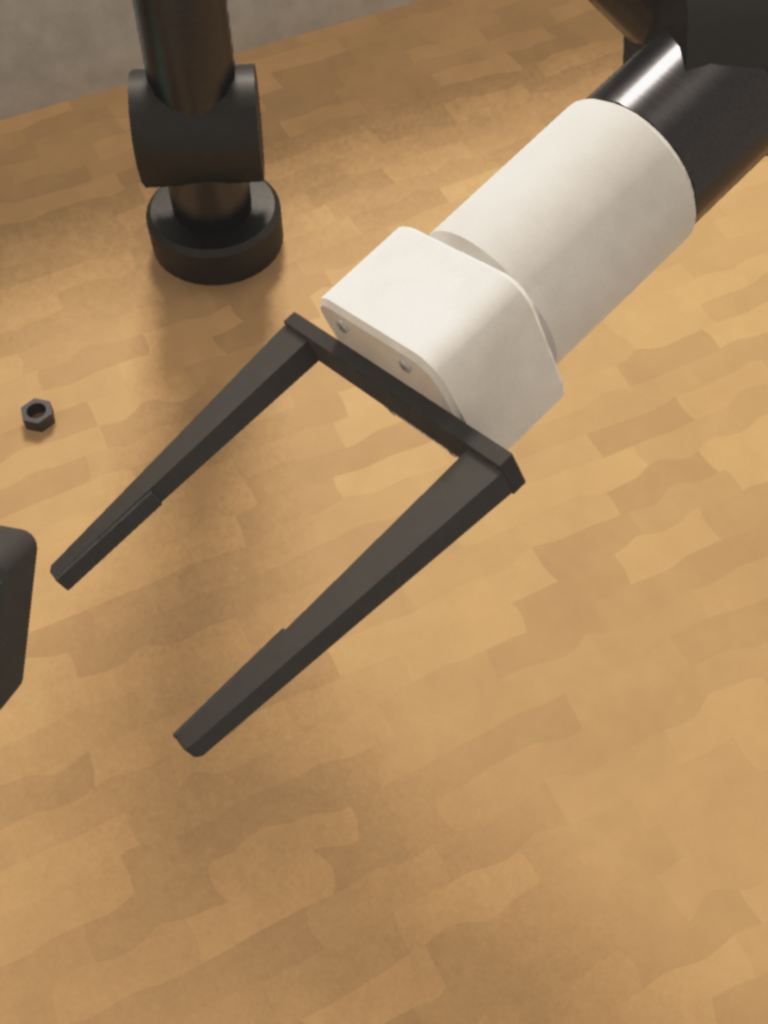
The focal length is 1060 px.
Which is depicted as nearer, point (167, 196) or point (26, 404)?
point (26, 404)

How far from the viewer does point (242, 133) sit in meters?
0.69

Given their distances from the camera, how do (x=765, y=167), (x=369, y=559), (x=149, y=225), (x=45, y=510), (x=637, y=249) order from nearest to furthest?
1. (x=369, y=559)
2. (x=637, y=249)
3. (x=45, y=510)
4. (x=149, y=225)
5. (x=765, y=167)

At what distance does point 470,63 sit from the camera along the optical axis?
93.0cm

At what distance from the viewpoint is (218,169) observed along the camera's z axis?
0.71 metres

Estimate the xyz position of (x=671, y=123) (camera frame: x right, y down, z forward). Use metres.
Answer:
(0.093, -0.126, 0.344)

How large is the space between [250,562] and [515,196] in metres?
0.36

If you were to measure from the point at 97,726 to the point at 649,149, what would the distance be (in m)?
0.43

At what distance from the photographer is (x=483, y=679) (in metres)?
0.61

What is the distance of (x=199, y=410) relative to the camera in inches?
28.26

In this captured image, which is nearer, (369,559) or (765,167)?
(369,559)

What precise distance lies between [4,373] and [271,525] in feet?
0.75

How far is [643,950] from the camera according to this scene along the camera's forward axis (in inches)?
20.91

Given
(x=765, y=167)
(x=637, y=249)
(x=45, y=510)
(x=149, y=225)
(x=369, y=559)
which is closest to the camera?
(x=369, y=559)

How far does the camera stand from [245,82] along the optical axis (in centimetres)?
68.6

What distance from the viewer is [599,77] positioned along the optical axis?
91.9cm

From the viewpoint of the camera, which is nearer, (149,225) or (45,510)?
(45,510)

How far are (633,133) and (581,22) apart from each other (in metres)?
0.71

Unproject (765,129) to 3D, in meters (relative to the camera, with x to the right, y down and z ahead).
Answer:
(0.129, -0.130, 0.359)

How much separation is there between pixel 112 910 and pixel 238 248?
0.45m

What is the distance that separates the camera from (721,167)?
0.35m

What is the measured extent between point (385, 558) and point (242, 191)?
511 millimetres

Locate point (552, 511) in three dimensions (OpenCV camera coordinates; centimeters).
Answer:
(10.7, 0.0, 67.4)
